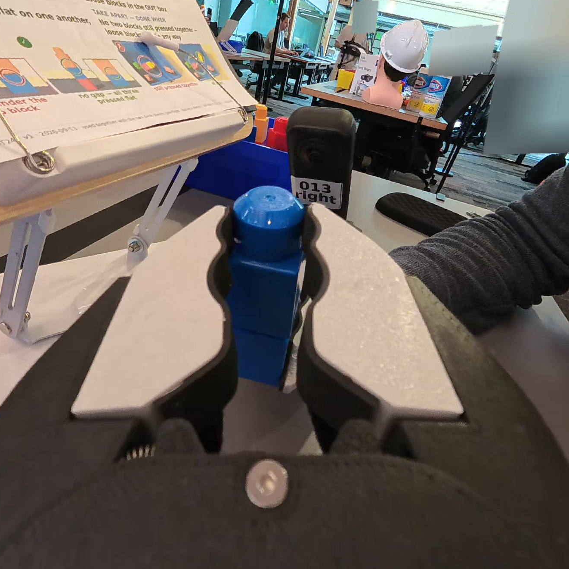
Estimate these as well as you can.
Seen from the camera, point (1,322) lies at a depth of 25 centimeters.
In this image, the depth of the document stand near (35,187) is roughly 14 centimeters.
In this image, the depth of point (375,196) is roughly 72 centimeters.
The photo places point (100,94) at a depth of 18 centimeters.
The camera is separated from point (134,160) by 19 centimeters.
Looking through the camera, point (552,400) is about 36 centimeters away.
